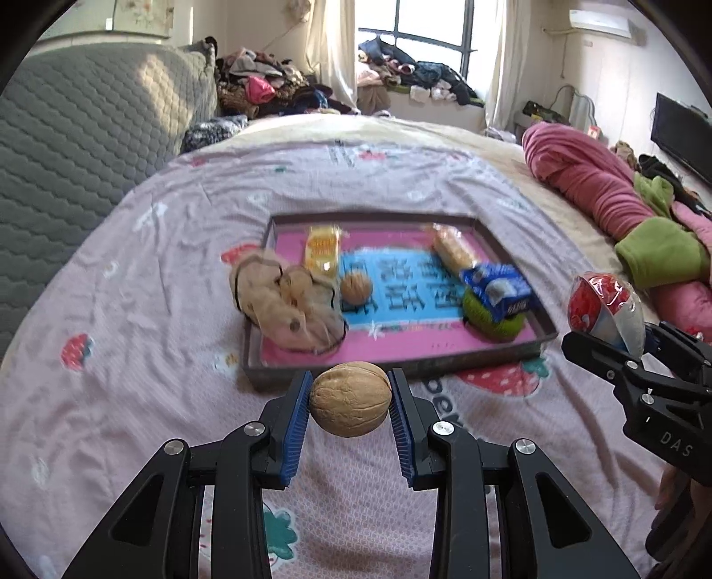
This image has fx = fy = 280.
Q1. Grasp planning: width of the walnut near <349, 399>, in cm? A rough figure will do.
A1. I'd put it at 3 cm.

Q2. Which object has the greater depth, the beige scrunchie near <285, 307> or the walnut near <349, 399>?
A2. The beige scrunchie is deeper.

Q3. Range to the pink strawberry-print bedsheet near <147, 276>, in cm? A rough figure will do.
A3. Approximately 29 cm.

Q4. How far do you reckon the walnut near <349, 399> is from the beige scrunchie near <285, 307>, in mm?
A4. 130 mm

